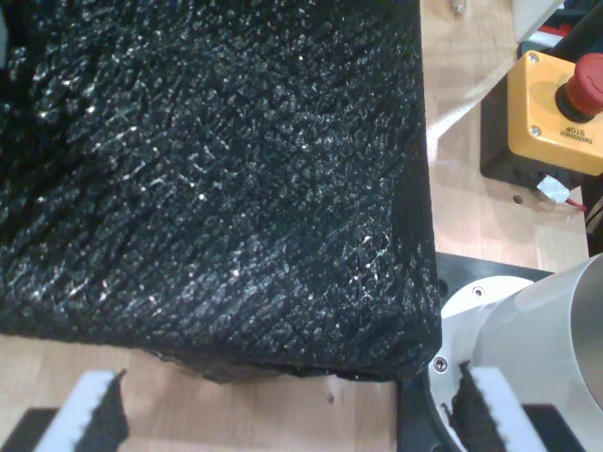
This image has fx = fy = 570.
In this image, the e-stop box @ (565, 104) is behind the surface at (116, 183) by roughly 12.5 cm.
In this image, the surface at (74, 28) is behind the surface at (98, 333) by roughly 4.8 cm.
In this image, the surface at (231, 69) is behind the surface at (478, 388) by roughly 16.9 cm.
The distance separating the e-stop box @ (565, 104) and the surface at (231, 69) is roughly 21.8 cm.
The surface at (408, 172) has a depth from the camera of 28.8 cm.
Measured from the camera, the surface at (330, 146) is 28.0 cm away.
